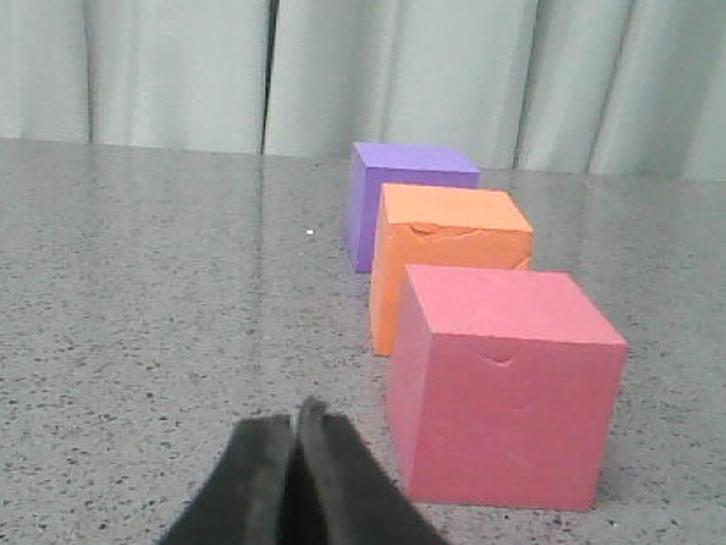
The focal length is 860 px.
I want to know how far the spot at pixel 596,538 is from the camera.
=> Its depth is about 27.6 centimeters.
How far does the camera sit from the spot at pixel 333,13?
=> The spot at pixel 333,13 sits about 67.1 centimeters away.
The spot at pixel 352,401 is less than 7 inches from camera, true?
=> nope
